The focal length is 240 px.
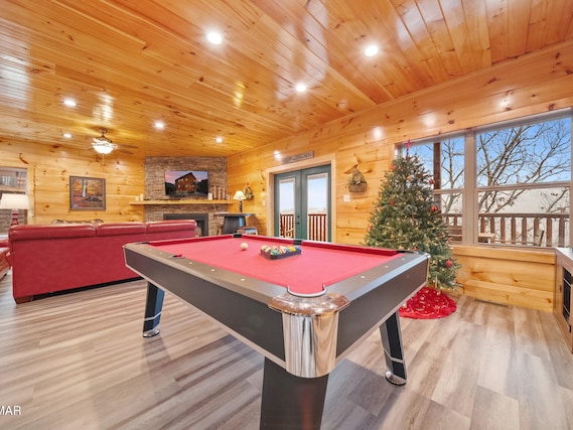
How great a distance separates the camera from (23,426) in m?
1.23

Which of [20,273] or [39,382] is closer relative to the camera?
[39,382]

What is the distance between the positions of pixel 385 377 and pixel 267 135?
4.58 meters

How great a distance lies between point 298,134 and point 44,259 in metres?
4.20

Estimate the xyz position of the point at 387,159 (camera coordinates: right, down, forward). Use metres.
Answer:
(1.50, -0.82, 3.48)

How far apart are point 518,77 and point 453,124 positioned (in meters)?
0.68

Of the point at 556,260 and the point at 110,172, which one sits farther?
the point at 110,172

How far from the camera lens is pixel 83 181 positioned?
20.7 feet

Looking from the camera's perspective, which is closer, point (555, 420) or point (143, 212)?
point (555, 420)

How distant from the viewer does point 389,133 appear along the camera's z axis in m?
3.46

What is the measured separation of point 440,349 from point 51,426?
2.35 meters

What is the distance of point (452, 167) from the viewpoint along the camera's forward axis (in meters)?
3.12

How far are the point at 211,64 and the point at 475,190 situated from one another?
343 centimetres

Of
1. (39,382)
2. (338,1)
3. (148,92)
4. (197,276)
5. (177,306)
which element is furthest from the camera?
(148,92)

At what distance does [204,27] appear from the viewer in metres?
2.14

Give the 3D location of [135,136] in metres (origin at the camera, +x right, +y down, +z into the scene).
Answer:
(-3.17, -1.66, 5.26)

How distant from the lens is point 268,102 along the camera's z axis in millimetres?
3530

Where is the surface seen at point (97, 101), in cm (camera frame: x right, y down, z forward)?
(-271, -164, 361)

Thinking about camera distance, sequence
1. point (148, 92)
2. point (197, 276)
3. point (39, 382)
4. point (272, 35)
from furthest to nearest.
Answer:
point (148, 92)
point (272, 35)
point (39, 382)
point (197, 276)

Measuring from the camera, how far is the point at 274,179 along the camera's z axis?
5591mm

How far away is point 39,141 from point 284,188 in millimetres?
5558

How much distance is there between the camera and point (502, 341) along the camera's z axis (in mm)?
1817

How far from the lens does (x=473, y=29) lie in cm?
207
